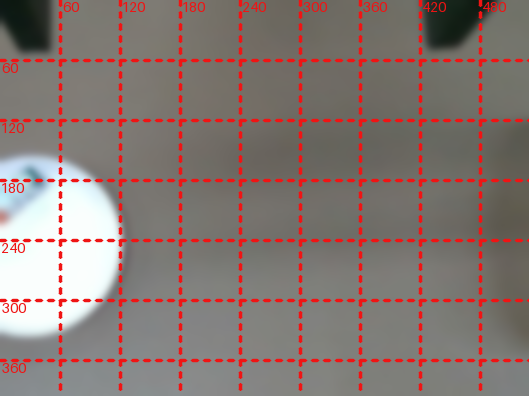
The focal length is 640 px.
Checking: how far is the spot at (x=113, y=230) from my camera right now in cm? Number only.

63.7

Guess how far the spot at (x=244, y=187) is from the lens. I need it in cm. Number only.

67.6

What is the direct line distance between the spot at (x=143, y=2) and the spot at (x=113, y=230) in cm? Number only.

25.8

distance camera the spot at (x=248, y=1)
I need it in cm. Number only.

72.7

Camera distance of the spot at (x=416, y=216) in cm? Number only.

69.2

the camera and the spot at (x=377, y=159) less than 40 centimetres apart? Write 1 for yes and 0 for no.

0

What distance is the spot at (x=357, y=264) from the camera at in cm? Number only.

67.2

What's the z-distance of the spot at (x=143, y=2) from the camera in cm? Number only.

71.1

